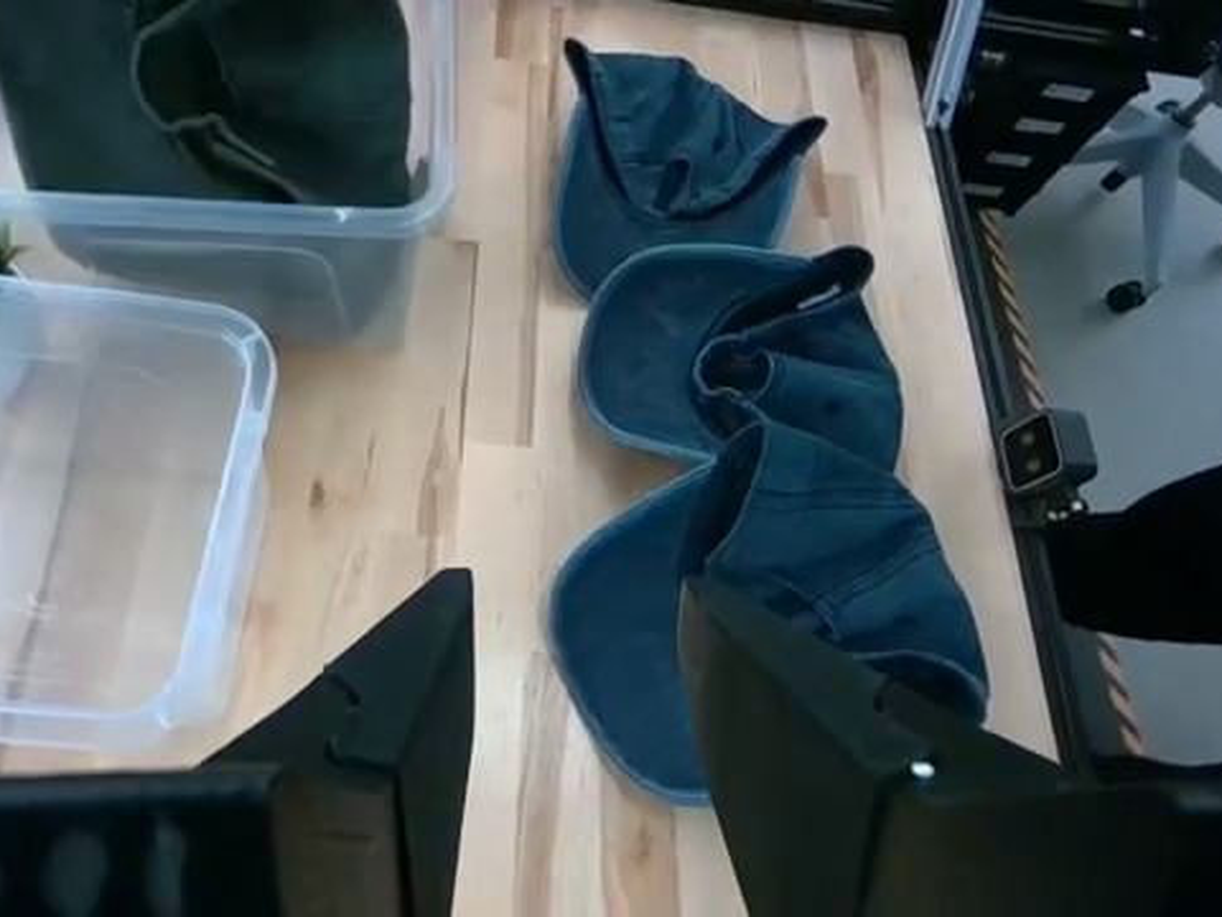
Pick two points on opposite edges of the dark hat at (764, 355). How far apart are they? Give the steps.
Real size ≈ 20.6 cm
Endpoints: (579, 352), (887, 358)
Size in the image = √((887 − 579)² + (358 − 352)²) = 308 px
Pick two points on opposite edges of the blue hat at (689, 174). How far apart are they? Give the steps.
Real size ≈ 15.9 cm
Endpoints: (564, 167), (795, 180)
Size in the image = √((795 − 564)² + (180 − 167)²) = 231 px
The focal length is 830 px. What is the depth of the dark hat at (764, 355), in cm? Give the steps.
Distance from the camera = focal length × real size / size in the image = 830 × 20.6 / 308 = 55.5 cm
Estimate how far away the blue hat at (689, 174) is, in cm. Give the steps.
Distance from the camera = focal length × real size / size in the image = 830 × 15.9 / 231 = 57.1 cm
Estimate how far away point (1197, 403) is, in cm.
160.3
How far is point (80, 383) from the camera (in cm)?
50.1
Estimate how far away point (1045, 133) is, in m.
0.784
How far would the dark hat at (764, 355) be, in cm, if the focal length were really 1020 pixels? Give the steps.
Distance from the camera = focal length × real size / size in the image = 1020 × 20.6 / 308 = 68.2 cm
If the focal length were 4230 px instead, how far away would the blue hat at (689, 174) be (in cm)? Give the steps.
Distance from the camera = focal length × real size / size in the image = 4230 × 15.9 / 231 = 291.2 cm
